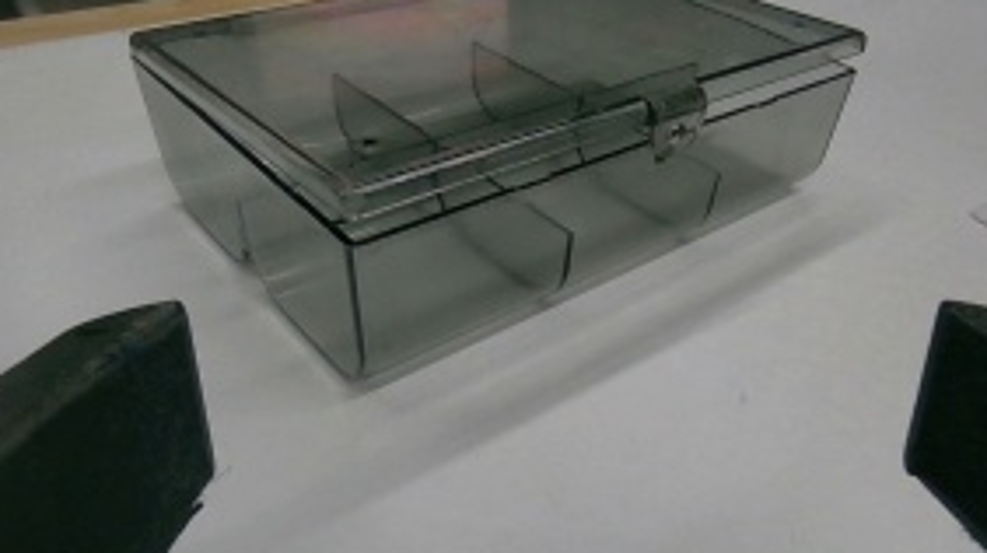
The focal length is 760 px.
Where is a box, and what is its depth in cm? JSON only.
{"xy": [453, 145], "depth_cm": 16.3}
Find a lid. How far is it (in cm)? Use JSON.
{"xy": [302, 78], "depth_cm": 22.4}
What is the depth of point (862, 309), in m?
0.221
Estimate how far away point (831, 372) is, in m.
0.199
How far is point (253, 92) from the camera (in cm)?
21.2
